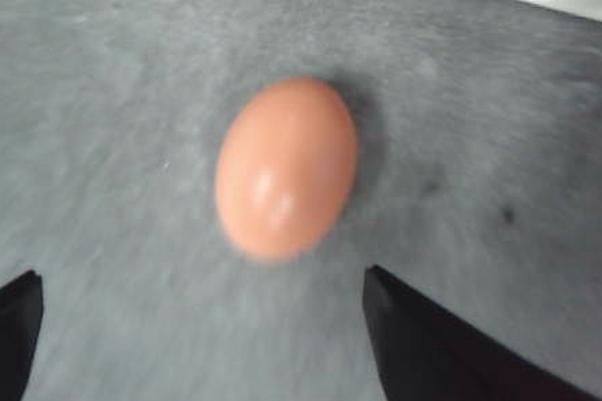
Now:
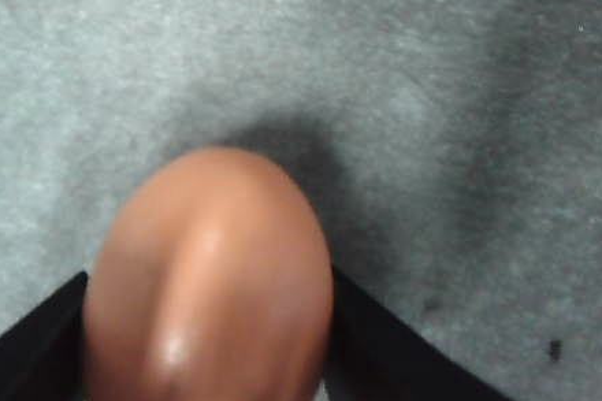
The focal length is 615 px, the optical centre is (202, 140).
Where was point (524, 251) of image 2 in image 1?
[492, 155]
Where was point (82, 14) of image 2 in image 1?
[237, 12]
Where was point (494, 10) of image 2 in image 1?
[485, 17]
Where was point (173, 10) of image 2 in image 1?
[290, 11]
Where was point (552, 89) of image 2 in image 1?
[516, 63]
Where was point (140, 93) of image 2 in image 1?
[267, 58]
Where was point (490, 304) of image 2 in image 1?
[468, 185]
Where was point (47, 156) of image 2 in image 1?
[209, 91]
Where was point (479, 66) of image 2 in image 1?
[473, 48]
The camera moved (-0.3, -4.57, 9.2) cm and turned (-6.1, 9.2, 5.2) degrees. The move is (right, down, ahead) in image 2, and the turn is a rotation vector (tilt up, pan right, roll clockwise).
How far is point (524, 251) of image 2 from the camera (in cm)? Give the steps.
Match in image 1: (492, 155)
Lens distortion: small
With the camera's turn undone = (492, 155) rotated by (6.1, -9.2, -5.2) degrees = (377, 70)
Parallax in y = 70 - 251 = -181 px
Pixels from centre = 70 - 140 = -70 px
Depth = (focal length · move down - pixels from centre · move ahead) / parallax = (615 · (-4.57) - (-70) · 9.2) / (-181) = (-2810.55 - (-644)) / (-181) = -2166.55 / (-181) = 12.0 cm
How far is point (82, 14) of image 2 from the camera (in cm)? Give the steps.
Match in image 1: (237, 12)
Lens distortion: small
With the camera's turn undone = (237, 12) rotated by (6.1, -9.2, -5.2) degrees = (122, -57)
Parallax in y = -57 - 14 = -71 px
Pixels from centre = -57 - 140 = -197 px
Depth = (focal length · move down - pixels from centre · move ahead) / parallax = (615 · (-4.57) - (-197) · 9.2) / (-71) = (-2810.55 - (-1812.4)) / (-71) = -998.15 / (-71) = 14.1 cm
